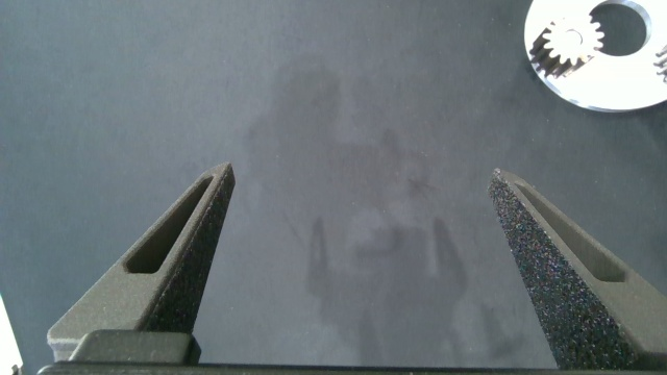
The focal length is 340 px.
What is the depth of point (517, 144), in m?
0.281
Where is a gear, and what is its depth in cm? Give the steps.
Location: (568, 43)
Edges: (551, 22), (580, 65)
Span in the image = sqrt((580 - 551)^2 + (65 - 22)^2) = 52 px
Physical span: about 3.9 cm
Distance = focal length * physical span / span in the image = 340 * 3.9 / 52 = 25.5 cm
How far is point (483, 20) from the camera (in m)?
0.294
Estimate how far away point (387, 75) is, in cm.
30.1
